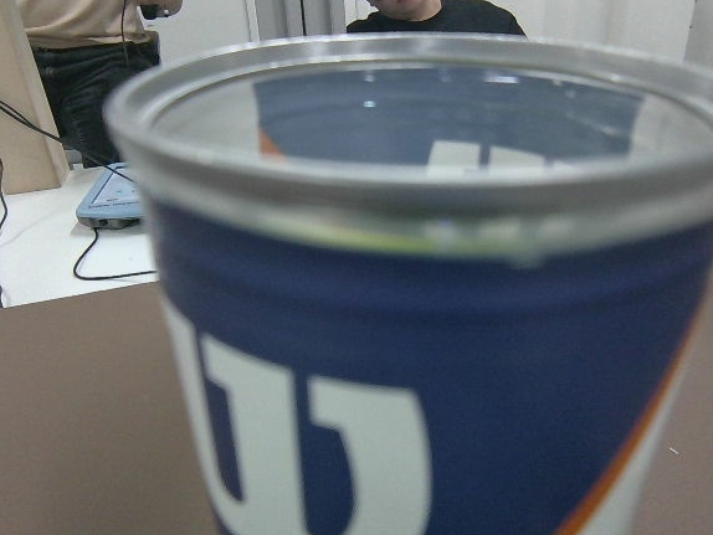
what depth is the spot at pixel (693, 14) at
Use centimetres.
The camera is 186.7 centimetres from the spot at pixel (693, 14).

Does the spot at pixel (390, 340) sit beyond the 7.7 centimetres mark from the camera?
yep

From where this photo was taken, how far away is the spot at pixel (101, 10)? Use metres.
It's roughly 1.339 metres from the lens.

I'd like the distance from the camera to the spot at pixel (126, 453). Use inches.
Depth: 13.3 inches.

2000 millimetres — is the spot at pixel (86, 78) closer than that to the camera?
yep

